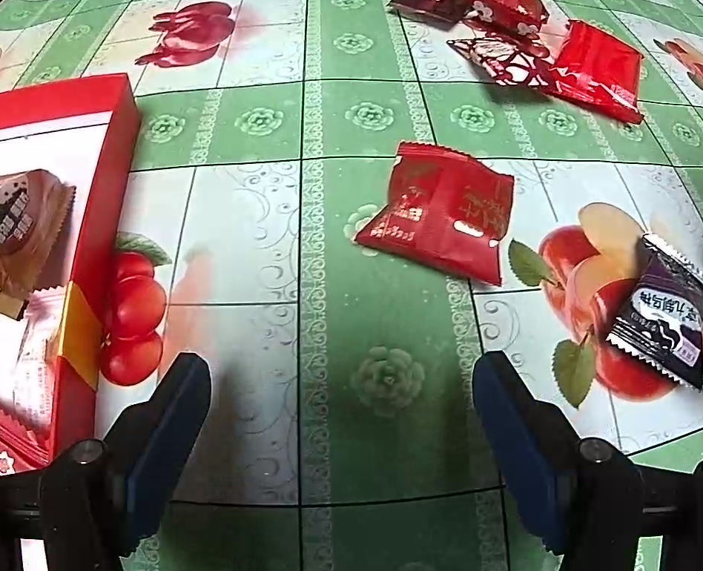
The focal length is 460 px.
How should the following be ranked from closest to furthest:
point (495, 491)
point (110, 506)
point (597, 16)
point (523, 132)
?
point (110, 506)
point (495, 491)
point (523, 132)
point (597, 16)

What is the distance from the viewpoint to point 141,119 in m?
0.202

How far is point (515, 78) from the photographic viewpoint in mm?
196

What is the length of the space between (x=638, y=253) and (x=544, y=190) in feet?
0.170

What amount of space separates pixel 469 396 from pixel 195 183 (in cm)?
13.5

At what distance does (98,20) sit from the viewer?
10.27 inches

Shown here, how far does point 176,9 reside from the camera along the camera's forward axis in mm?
263

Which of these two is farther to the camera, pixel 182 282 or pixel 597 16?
pixel 597 16

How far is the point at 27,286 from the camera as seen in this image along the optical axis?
119mm

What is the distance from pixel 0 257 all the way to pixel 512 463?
0.151 m

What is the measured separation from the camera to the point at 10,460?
0.094 m

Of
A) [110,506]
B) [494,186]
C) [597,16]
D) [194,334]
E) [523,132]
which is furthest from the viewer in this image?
[597,16]

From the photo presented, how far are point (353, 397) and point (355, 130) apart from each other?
12.1 centimetres

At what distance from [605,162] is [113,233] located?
228 mm

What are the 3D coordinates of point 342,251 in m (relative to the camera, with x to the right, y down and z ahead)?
(-0.003, -0.012, 0.166)

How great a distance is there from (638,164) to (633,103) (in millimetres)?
41

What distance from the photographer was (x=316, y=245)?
0.167 meters

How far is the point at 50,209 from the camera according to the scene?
14.7cm

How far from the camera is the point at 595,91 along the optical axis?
0.691 feet

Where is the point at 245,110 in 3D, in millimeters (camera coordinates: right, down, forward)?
(-52, -84, 205)

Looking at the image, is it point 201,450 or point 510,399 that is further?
point 201,450

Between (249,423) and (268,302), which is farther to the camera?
(268,302)

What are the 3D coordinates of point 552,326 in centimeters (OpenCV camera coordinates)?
(7.2, 1.6, 15.3)
